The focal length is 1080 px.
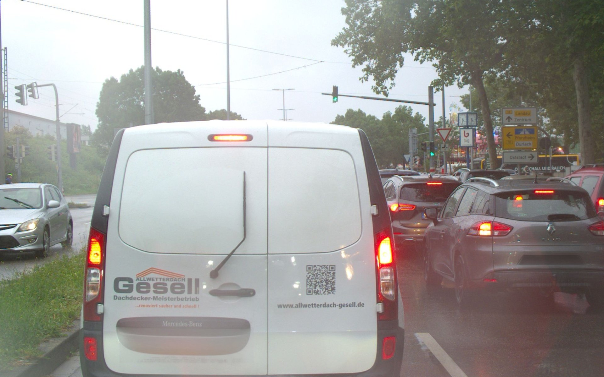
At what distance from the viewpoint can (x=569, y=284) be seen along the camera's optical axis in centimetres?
1126

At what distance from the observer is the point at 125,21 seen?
18.0 ft

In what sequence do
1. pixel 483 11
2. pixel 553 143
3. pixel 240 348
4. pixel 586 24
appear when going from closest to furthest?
1. pixel 240 348
2. pixel 586 24
3. pixel 483 11
4. pixel 553 143

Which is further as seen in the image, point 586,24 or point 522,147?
point 522,147

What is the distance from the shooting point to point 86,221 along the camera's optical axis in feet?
18.3

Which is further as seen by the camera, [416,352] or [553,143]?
[553,143]

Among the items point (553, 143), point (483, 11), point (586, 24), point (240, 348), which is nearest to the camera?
point (240, 348)

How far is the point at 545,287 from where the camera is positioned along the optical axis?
11.3 m

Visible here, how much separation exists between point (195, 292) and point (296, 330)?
549 millimetres

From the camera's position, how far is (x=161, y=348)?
5.46 metres

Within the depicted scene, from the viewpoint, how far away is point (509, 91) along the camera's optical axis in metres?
43.5

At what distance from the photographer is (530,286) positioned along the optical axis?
11.3 metres

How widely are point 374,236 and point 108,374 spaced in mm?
1527

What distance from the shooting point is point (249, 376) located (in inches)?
214

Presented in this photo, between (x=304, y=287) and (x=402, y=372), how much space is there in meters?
0.67

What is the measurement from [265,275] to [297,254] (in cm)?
20

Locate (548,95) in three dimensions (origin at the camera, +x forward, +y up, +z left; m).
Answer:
(49.97, 4.10, -11.53)

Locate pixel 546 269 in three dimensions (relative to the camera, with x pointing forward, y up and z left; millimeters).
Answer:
(11225, -879, -2568)

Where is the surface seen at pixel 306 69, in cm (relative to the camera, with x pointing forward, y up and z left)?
(546, 58, -3)

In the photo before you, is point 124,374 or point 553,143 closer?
point 124,374

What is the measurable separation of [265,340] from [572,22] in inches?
1139

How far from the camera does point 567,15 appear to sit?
33453 millimetres

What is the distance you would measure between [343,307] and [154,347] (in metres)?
0.99
